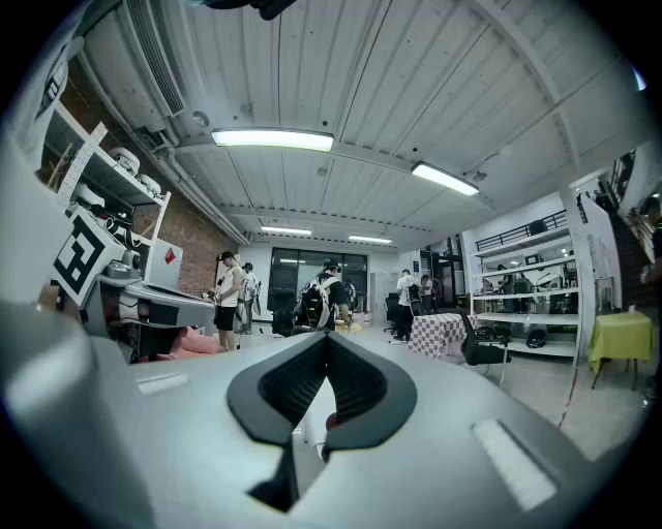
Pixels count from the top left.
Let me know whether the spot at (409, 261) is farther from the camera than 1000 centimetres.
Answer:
nope
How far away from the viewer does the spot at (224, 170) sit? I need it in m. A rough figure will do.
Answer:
2.07 metres
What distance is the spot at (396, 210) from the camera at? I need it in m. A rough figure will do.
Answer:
3.13 metres
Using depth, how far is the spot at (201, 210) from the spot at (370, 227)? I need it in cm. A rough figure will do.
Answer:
377 centimetres
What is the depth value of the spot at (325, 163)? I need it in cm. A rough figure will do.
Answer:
202 centimetres
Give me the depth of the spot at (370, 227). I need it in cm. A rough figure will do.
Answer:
374 centimetres
